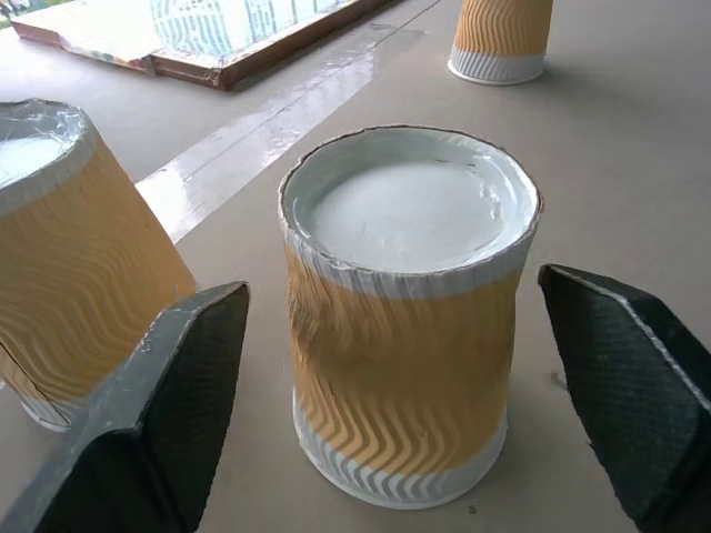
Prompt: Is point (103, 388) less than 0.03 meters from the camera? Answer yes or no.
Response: No.

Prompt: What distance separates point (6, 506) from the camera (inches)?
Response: 5.2 inches.

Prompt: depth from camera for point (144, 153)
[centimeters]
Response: 28.2 centimeters.

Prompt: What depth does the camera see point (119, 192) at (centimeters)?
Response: 12.8 centimeters.

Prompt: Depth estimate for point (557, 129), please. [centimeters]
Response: 27.1 centimeters.

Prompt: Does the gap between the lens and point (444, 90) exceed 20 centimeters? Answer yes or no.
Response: Yes.

